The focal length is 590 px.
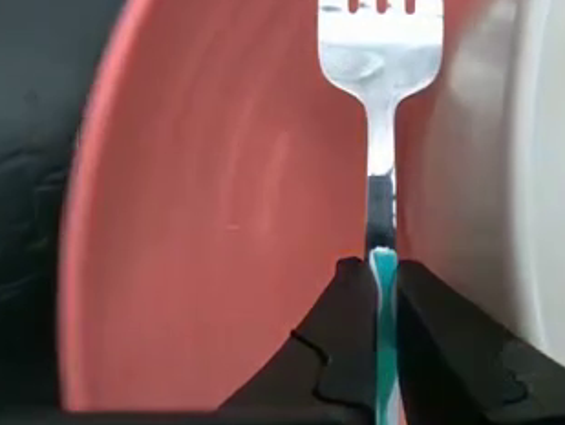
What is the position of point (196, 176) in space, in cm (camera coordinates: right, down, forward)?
(-1.7, -0.7, 12.2)

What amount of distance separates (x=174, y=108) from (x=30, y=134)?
0.093ft

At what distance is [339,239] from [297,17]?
0.050 metres

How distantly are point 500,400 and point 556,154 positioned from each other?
10.4 centimetres

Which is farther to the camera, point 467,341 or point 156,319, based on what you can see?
point 156,319

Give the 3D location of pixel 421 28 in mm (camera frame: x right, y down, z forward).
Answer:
(26, -34, 107)

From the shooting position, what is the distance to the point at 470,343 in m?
0.071

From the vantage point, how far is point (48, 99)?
0.385 ft

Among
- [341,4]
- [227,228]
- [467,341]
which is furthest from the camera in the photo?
[227,228]

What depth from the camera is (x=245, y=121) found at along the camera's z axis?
0.410ft

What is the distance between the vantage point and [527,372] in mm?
64

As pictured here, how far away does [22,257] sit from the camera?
0.387 feet

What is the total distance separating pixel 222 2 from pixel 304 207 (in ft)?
0.155

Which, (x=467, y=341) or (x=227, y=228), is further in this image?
(x=227, y=228)

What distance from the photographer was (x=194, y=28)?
109 millimetres

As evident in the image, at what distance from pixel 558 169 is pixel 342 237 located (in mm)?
59

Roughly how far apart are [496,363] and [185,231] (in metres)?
0.072

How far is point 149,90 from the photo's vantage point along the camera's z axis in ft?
0.349

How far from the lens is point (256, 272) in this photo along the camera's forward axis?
0.432 feet

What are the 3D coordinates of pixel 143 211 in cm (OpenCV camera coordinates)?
(-2.6, 0.0, 11.5)

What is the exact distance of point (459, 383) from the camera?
6.4 centimetres

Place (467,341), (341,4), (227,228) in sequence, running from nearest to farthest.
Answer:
(467,341) < (341,4) < (227,228)
